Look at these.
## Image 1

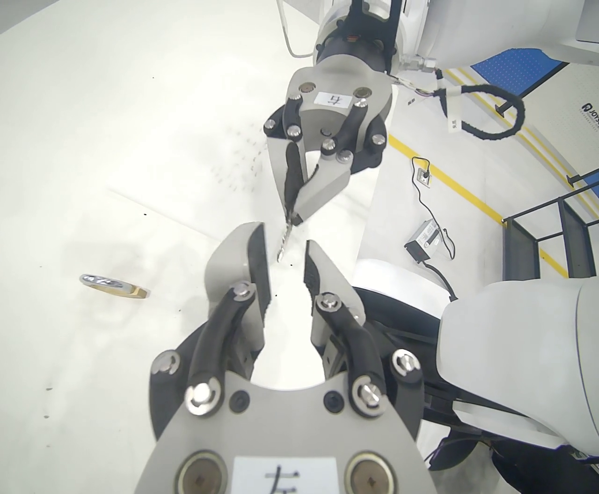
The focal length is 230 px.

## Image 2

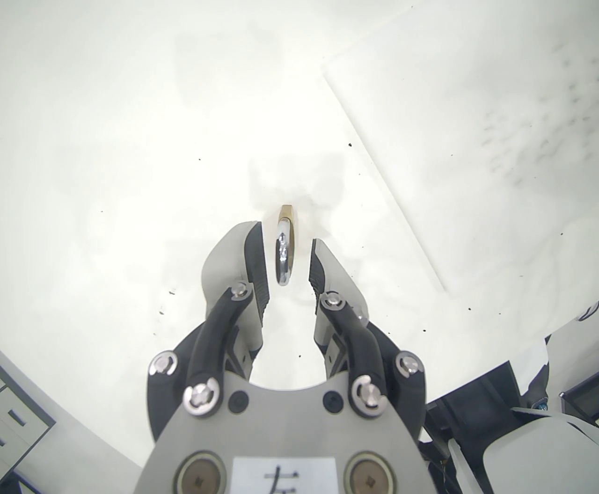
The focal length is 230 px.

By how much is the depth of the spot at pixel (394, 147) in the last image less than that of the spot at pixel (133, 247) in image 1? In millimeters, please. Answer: 81
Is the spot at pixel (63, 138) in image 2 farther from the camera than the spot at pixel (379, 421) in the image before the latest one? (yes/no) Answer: yes
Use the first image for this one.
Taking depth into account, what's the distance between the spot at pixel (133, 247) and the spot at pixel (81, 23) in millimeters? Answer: 357
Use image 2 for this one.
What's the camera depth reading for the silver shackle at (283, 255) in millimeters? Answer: 111
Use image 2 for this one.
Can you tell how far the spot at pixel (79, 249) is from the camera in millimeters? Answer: 177
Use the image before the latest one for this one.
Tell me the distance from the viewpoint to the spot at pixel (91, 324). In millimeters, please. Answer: 203
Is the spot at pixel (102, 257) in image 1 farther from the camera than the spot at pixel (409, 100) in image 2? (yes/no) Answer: yes
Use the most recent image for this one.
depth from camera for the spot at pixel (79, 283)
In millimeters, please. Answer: 187
